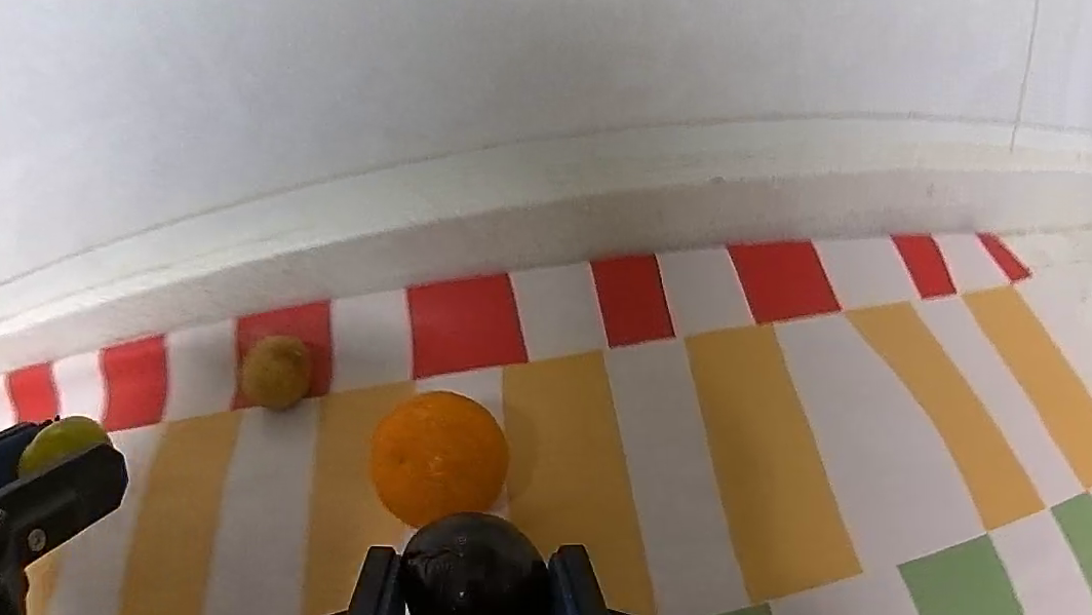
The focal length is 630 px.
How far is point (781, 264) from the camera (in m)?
0.243
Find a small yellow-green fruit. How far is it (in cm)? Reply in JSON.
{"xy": [274, 377], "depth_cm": 22.8}
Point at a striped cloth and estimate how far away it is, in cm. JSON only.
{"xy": [839, 465], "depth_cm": 18.3}
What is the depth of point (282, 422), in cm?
23.5
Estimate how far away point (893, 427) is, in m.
0.188
